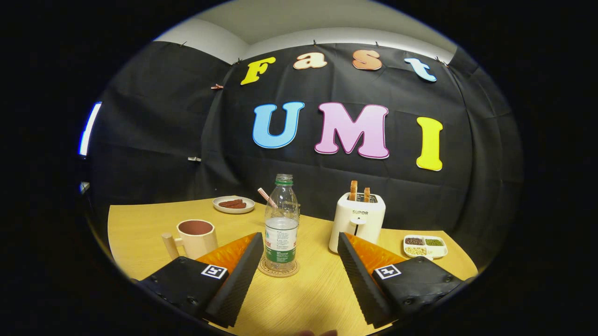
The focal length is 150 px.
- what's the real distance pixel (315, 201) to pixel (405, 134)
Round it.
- 57 cm
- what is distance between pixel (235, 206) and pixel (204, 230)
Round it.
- 40 cm
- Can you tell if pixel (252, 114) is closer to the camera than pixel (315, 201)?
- No
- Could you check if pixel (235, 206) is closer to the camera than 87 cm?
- Yes
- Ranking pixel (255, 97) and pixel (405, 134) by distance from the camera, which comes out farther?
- Pixel (255, 97)
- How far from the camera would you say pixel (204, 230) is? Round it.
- 26 cm
